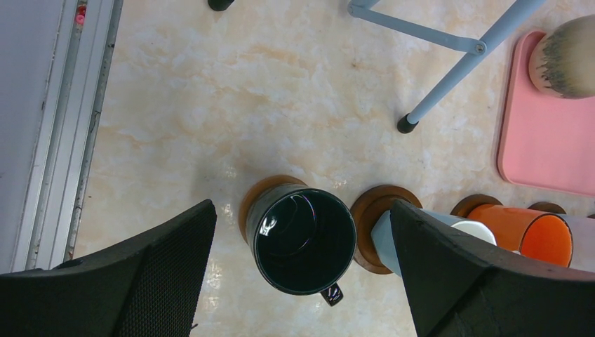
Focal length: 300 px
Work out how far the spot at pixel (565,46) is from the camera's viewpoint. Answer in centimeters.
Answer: 37.3 cm
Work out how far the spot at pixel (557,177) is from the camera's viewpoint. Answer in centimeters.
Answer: 46.9 cm
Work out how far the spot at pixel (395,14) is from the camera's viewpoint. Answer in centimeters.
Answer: 36.4 cm
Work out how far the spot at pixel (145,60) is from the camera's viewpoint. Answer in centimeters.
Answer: 28.3 cm
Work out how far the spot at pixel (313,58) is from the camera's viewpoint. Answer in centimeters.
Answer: 33.5 cm
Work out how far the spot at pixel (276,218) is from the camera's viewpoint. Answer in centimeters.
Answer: 32.2 cm
